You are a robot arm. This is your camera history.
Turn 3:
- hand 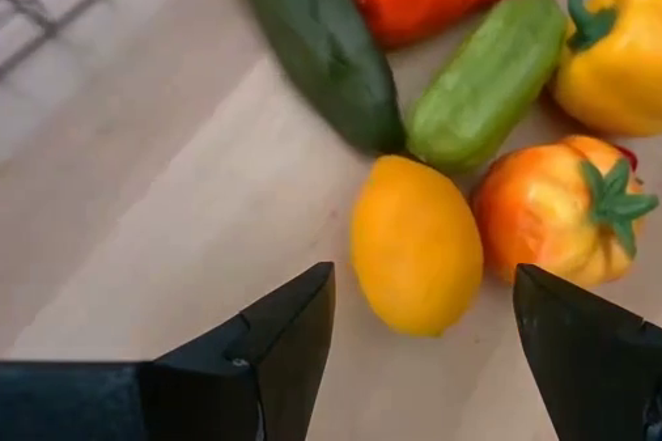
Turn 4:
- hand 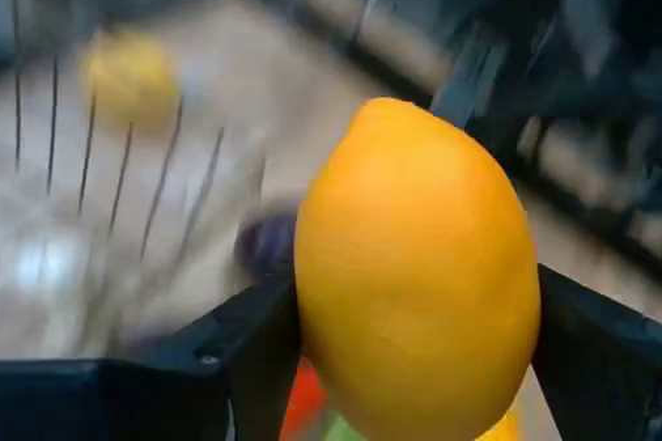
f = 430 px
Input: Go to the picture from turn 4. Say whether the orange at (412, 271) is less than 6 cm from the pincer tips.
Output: Yes
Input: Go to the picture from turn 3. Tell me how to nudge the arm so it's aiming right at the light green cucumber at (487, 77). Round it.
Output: Move 4 cm right and 5 cm up.
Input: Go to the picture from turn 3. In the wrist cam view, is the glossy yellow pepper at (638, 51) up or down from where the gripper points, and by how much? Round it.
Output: Go 6 cm up.
